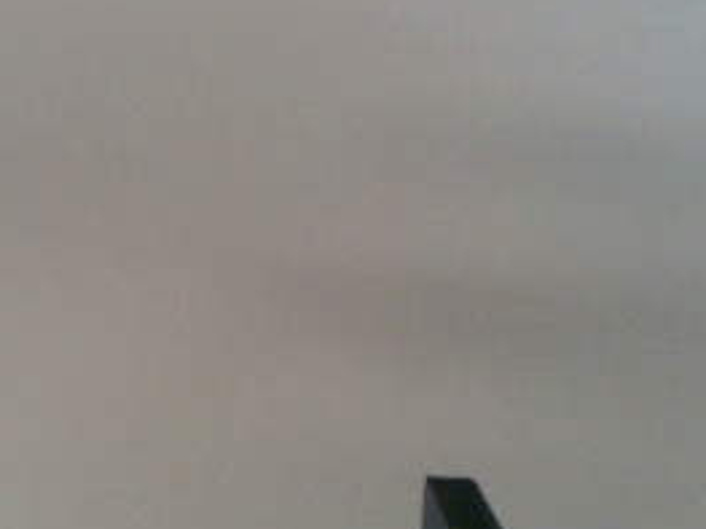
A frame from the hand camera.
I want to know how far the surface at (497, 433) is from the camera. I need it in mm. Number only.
606
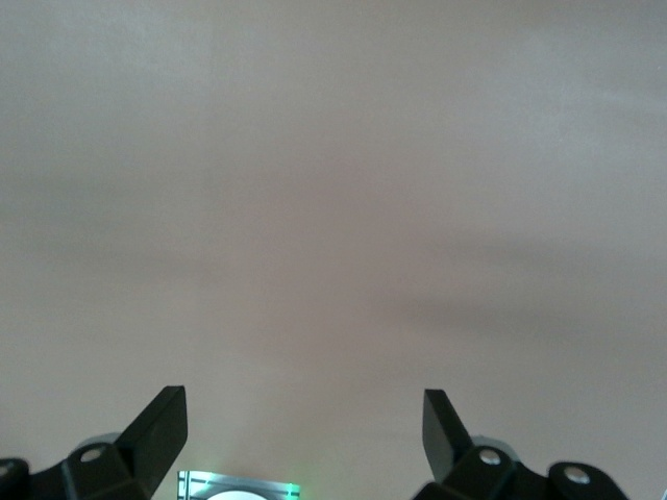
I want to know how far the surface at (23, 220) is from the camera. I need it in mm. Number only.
521
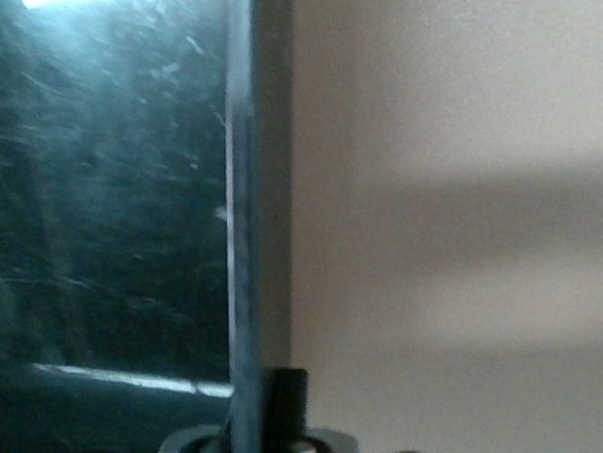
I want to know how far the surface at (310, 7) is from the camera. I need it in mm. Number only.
205
